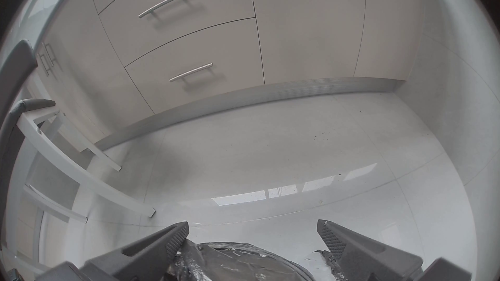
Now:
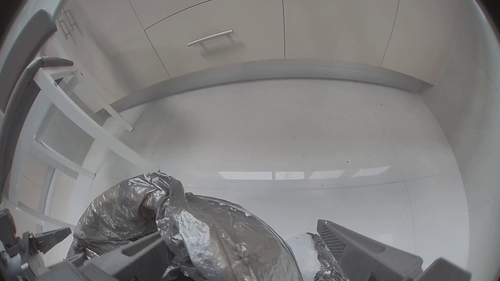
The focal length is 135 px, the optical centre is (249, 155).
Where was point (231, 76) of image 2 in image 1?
[214, 106]
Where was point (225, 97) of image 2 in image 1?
[211, 129]
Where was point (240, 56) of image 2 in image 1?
[222, 87]
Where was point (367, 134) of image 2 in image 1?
[352, 143]
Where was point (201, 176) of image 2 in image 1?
[200, 212]
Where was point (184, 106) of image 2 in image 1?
[171, 141]
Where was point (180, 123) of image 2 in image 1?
[170, 159]
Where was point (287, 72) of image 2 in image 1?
[267, 96]
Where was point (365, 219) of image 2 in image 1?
[366, 223]
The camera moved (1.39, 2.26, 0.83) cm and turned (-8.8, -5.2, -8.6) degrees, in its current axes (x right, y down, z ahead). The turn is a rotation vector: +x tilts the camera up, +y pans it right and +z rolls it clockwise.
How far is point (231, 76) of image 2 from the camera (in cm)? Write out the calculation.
Same point in image 1: (214, 106)
Lens distortion: too large to triangulate
Depth: about 52.4 cm
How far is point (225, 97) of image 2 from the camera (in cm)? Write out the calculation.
Same point in image 1: (211, 129)
Lens distortion: small
Without the rotation = (211, 129) rotated by (8.8, 5.2, 8.6) degrees = (228, 103)
Shift in y = 103 - 97 = 6 px, too small to triangulate
Depth: about 50.9 cm
